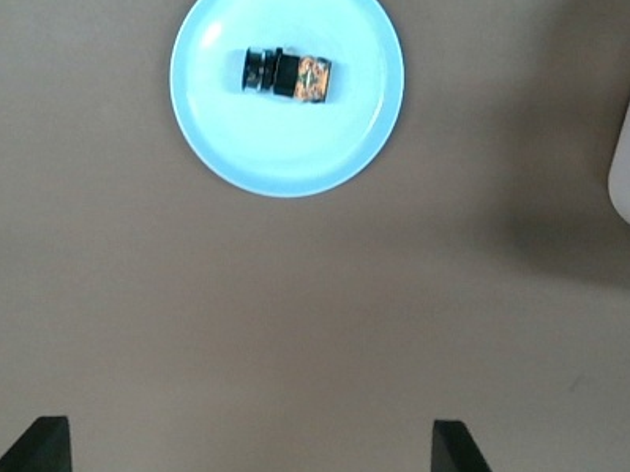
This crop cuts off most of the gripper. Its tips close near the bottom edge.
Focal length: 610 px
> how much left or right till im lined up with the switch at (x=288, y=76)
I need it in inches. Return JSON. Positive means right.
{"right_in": 0.3}
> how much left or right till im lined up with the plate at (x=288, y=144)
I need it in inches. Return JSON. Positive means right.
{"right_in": 0.3}
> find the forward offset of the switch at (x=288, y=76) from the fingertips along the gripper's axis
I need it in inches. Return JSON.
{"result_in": 12.7}
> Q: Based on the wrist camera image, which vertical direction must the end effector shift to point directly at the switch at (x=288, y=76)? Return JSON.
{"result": "up"}
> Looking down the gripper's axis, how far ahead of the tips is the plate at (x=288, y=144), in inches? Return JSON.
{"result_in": 14.1}
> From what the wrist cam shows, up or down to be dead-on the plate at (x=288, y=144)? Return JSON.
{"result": "up"}
